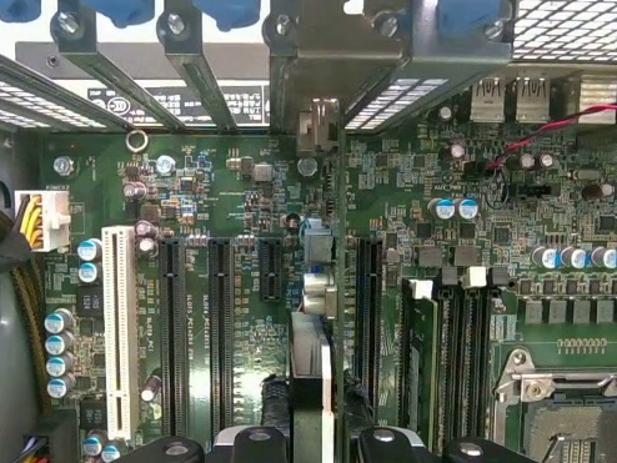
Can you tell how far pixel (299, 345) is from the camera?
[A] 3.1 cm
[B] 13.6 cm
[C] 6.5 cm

[B] 13.6 cm

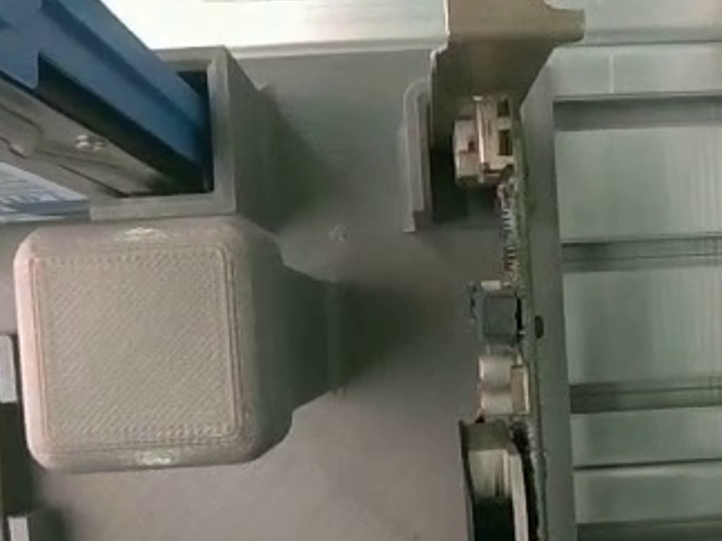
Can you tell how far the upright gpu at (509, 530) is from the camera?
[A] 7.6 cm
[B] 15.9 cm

[B] 15.9 cm

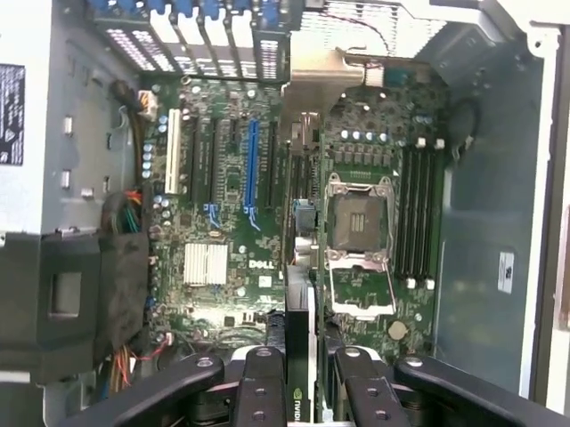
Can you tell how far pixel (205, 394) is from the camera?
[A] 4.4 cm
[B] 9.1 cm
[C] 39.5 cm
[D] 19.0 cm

[B] 9.1 cm

